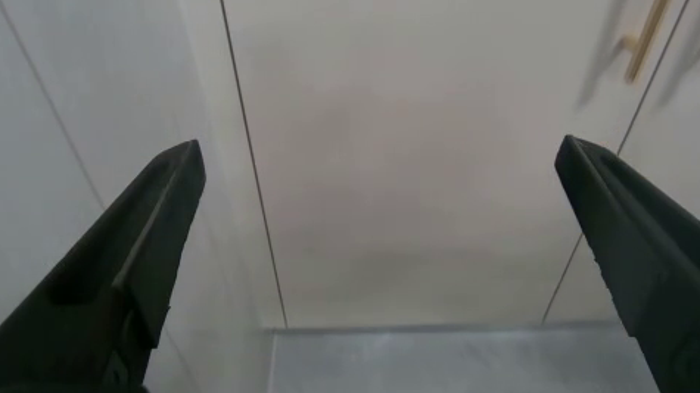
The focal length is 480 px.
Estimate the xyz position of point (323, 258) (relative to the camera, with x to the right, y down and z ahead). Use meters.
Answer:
(-0.036, 0.084, 0.653)

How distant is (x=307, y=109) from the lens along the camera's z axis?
0.476m

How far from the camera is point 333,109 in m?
0.474

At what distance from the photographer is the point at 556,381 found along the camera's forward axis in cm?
81.3

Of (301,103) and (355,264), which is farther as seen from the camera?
(355,264)

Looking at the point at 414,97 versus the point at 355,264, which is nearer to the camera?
the point at 414,97

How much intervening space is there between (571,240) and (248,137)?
426 mm

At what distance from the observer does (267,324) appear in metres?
0.777

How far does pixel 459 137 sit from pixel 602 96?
0.140 meters

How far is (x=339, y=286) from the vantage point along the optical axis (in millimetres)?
696

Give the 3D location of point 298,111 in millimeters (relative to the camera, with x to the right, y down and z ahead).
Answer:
(-52, -86, 479)

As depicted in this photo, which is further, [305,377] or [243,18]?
[305,377]

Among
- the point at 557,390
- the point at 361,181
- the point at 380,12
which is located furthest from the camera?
the point at 557,390

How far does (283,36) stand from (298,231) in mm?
272

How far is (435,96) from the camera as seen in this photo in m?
0.458

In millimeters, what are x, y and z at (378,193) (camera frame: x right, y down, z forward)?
(33, -3, 560)

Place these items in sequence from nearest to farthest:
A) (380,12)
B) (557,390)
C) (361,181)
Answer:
(380,12) < (361,181) < (557,390)

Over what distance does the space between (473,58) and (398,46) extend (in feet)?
0.227

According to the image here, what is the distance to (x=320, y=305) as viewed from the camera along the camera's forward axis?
0.738 meters

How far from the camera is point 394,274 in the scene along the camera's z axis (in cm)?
67.7

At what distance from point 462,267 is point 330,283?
0.609 feet

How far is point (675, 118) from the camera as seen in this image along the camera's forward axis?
0.443 meters

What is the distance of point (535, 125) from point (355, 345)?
523mm
